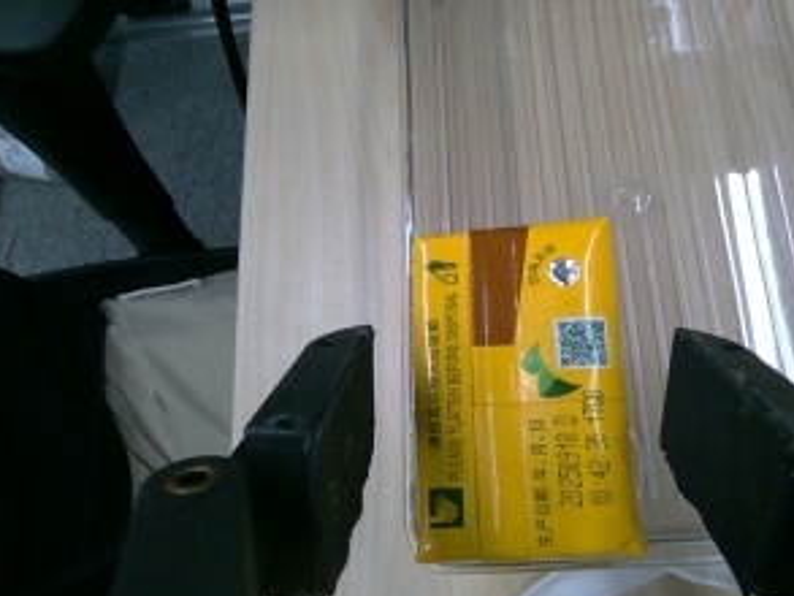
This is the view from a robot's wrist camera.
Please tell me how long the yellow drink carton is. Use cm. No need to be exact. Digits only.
6
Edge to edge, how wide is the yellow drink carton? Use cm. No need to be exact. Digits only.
4
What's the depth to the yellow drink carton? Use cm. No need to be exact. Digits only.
11
